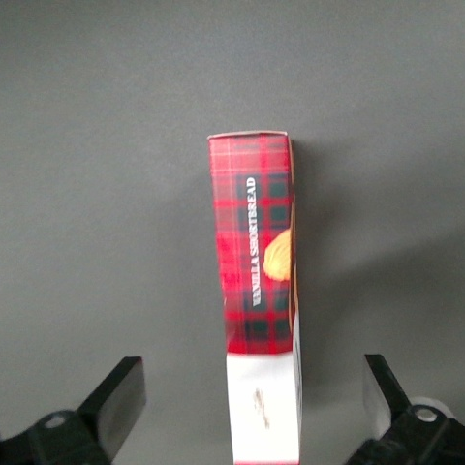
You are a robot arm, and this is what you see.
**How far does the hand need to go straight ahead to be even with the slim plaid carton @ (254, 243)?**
Around 4.7 cm to go.

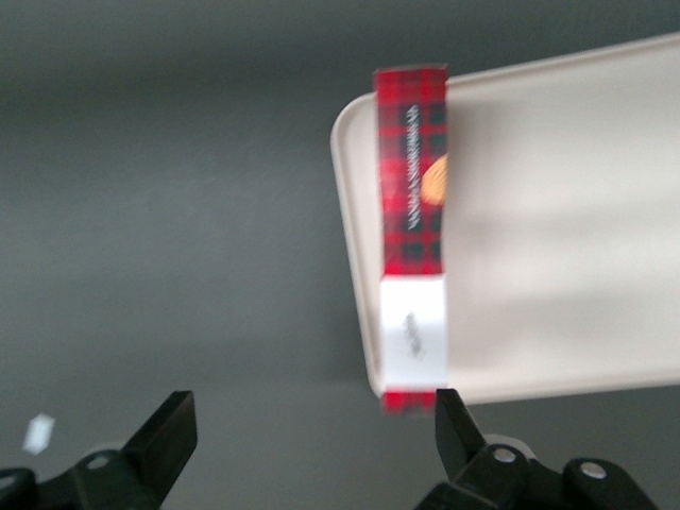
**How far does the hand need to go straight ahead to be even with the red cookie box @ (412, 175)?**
Around 10.5 cm to go.

